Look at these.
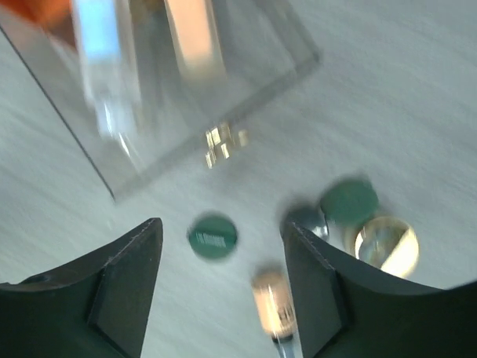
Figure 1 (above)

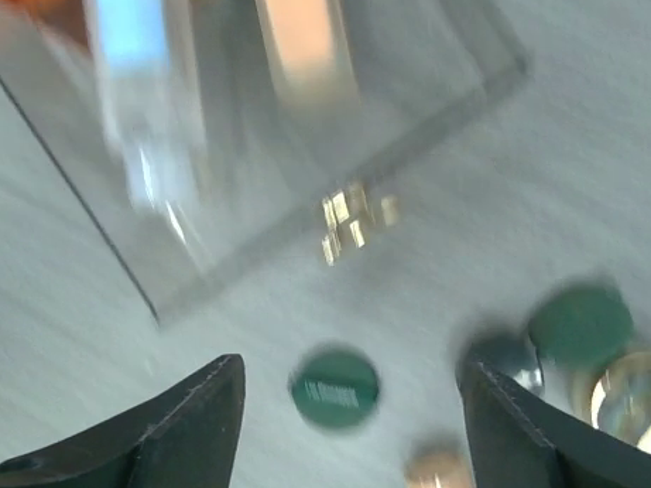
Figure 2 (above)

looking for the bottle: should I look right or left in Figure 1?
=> left
